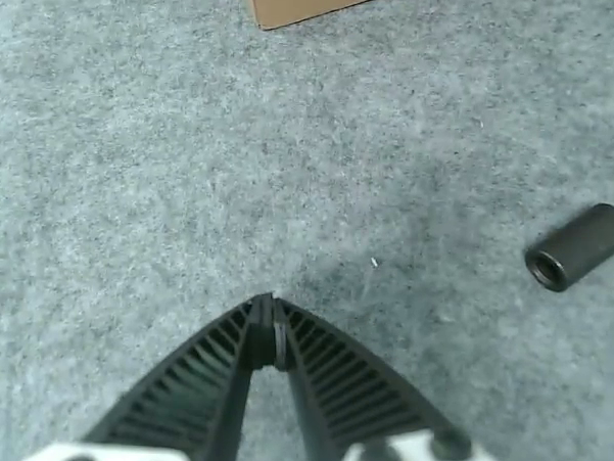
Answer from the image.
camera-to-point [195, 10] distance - 24.5 cm
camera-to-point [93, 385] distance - 16.8 cm
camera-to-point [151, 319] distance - 17.7 cm
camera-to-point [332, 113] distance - 21.2 cm
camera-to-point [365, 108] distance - 21.3 cm
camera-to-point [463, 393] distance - 16.0 cm
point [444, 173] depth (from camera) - 19.6 cm
